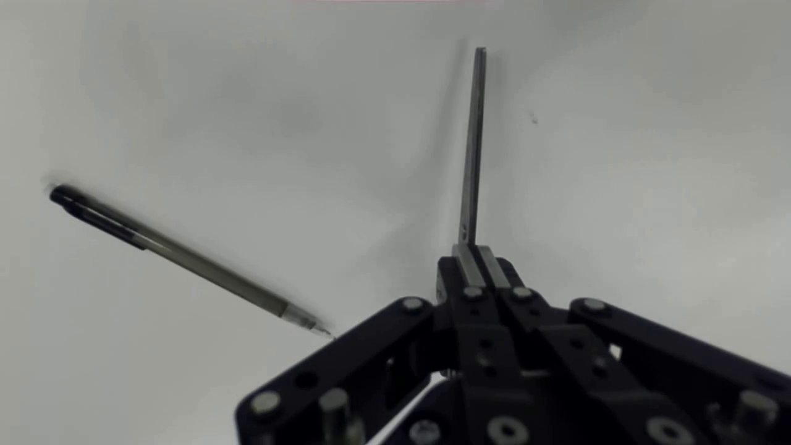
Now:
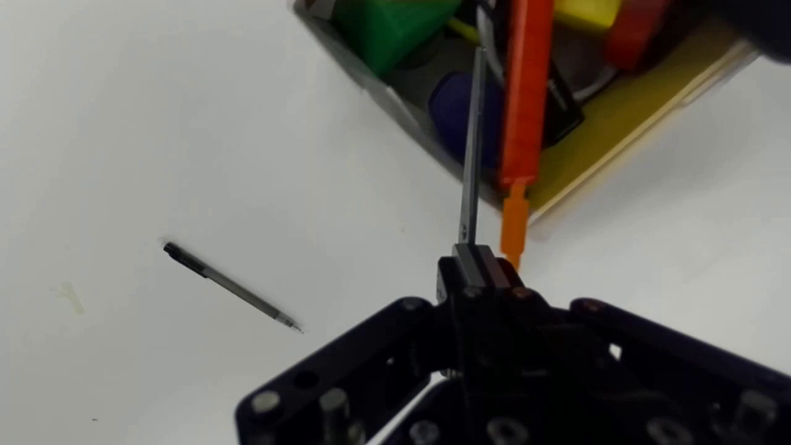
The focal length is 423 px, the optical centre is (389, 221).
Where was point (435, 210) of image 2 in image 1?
[617, 64]
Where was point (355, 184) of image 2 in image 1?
[432, 16]
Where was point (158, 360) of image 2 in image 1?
[92, 395]
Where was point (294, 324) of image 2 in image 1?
[316, 322]
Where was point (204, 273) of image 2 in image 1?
[136, 241]
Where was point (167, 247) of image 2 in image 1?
[58, 195]
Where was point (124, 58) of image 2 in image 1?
out of view
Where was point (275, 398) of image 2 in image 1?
on the gripper
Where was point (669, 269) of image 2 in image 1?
out of view
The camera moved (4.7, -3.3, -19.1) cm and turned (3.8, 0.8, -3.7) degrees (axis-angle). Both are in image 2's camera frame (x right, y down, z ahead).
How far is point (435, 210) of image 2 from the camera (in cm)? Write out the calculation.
Match in image 1: (617, 64)
Lens distortion: small
With the camera's turn undone = (617, 64) rotated by (-3.8, -0.8, 3.7) degrees = (613, 110)
Parallax in x = 613 - 435 = 178 px
Pixels from centre = 613 - 389 = 224 px
Depth = (focal length × move right - pixels from centre × move ahead) / parallax = (423 × 4.7 - 224 × (-19.1)) / 178 = (1988.1 - (-4278.4)) / 178 = 6266.5 / 178 = 35.2 cm
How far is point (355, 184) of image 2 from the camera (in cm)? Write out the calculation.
Match in image 1: (432, 16)
Lens distortion: small
With the camera's turn undone = (432, 16) rotated by (-3.8, -0.8, 3.7) degrees = (437, 53)
Parallax in y = 53 - 184 = -131 px
Pixels from centre = 53 - 221 = -168 px
Depth = (focal length × move down - pixels from centre × move ahead) / parallax = (423 × (-3.3) - (-168) × (-19.1)) / (-131) = (-1395.9 - 3208.8) / (-131) = -4604.7 / (-131) = 35.2 cm
